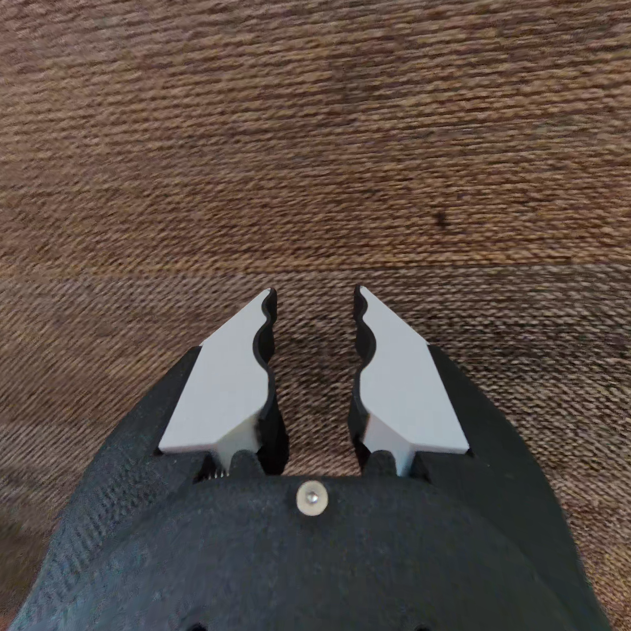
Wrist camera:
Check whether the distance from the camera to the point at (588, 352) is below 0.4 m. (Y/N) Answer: Y
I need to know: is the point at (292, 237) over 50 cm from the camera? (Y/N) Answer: N
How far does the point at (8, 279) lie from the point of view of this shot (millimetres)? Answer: About 294 mm
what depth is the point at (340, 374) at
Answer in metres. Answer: About 0.278 m
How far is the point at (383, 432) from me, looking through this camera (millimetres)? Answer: About 68 mm
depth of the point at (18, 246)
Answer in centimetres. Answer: About 28.3 cm
